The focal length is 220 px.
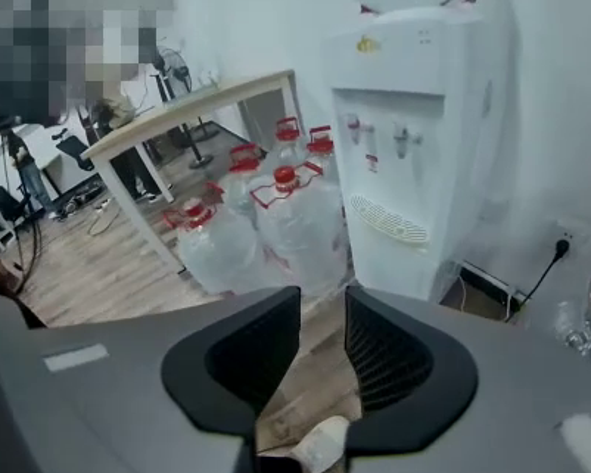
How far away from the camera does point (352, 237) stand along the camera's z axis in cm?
69.7

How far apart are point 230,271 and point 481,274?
0.836m

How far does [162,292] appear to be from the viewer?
113.1 centimetres

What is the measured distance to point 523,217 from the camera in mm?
424

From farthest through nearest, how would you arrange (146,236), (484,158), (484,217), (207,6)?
(207,6), (146,236), (484,217), (484,158)

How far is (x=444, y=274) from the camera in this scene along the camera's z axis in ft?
1.721

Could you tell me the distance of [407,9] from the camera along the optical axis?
0.215m

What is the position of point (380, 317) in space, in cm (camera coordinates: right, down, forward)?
(3.3, 3.3, 8.5)

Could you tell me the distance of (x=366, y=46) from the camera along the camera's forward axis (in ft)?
0.813

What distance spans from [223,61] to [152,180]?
1241 mm

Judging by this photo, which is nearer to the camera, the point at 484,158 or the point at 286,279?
the point at 484,158

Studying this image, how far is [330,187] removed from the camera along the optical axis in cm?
65.5

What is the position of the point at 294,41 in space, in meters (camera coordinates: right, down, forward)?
(-0.027, -0.837, 0.741)

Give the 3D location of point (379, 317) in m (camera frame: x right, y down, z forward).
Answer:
(0.033, 0.033, 0.087)

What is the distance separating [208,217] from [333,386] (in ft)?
2.131

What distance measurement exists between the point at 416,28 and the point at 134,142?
100.3 cm

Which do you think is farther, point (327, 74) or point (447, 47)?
point (327, 74)

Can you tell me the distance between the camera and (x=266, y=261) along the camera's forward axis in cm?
76.9

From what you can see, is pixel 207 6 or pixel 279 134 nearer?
pixel 279 134

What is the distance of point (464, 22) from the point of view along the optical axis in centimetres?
13.3

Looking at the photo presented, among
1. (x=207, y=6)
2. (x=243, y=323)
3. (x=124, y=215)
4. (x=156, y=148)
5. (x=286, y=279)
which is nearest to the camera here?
(x=243, y=323)

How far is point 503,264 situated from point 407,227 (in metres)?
0.450

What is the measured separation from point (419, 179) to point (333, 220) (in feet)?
1.147
